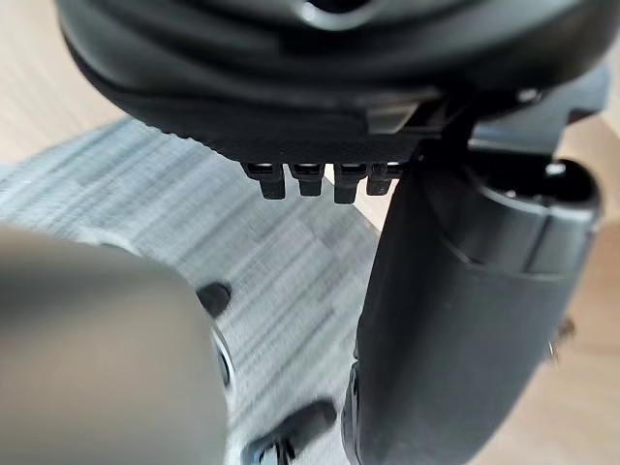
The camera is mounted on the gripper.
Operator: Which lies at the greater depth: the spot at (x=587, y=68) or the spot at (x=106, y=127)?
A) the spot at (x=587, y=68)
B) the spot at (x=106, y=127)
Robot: B
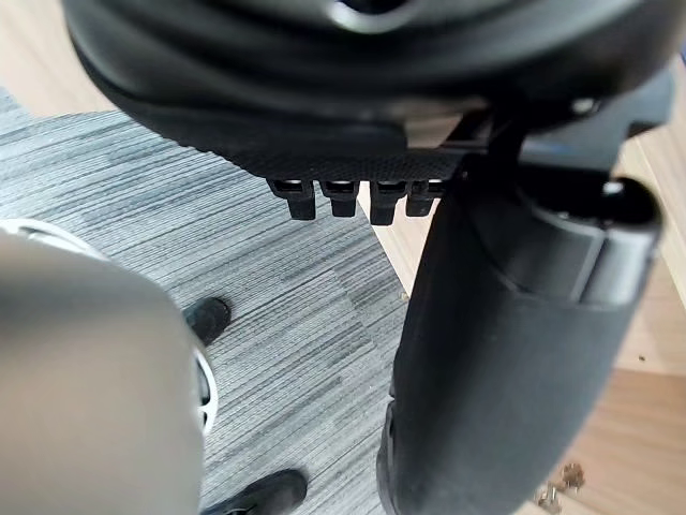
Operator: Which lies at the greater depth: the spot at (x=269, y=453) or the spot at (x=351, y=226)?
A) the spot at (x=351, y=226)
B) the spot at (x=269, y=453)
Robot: A
